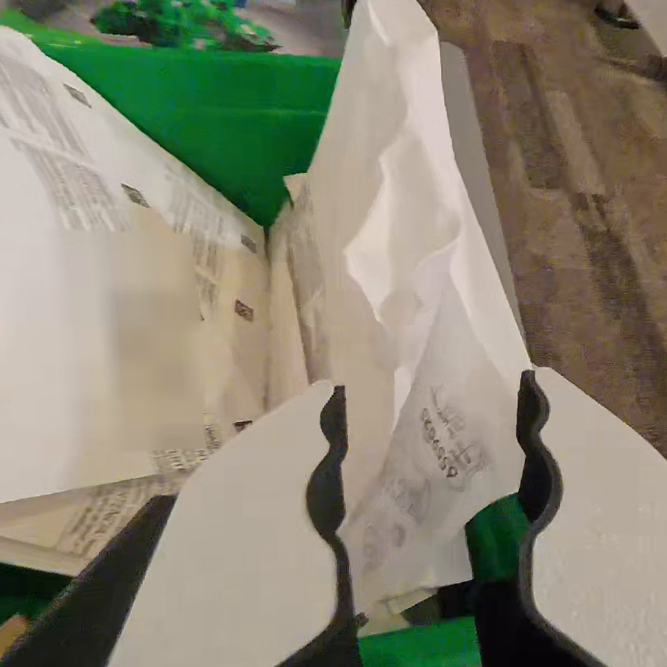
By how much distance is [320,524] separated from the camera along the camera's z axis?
0.095 metres

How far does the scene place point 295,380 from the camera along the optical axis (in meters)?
0.262

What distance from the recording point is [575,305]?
144.6 centimetres

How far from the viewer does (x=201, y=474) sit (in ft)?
0.325

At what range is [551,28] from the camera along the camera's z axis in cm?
262.3

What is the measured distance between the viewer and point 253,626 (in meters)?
0.070

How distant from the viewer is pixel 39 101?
0.869ft

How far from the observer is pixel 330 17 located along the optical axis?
503mm

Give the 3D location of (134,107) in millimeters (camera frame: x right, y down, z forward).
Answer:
(-92, -105, 339)

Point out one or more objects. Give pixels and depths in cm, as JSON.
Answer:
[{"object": "crumpled white paper bag", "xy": [407, 218], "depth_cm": 15.2}, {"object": "open green set box", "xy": [193, 89], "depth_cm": 33.6}]
